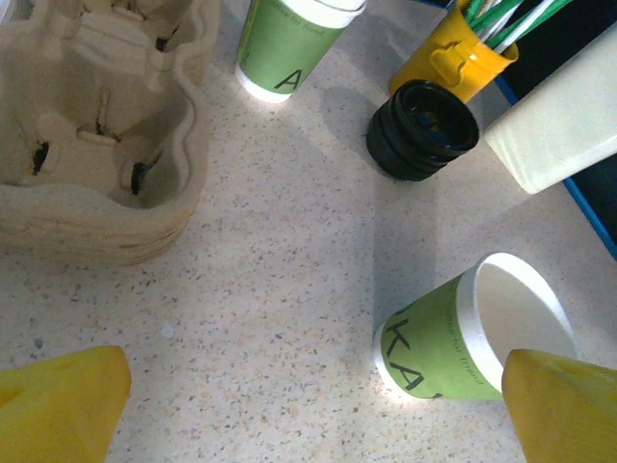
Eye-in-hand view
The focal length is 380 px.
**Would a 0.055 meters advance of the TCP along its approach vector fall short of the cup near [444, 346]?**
Yes

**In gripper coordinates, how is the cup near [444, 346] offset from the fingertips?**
Right: 0.076 meters, down: 0.086 meters and forward: 0.097 meters

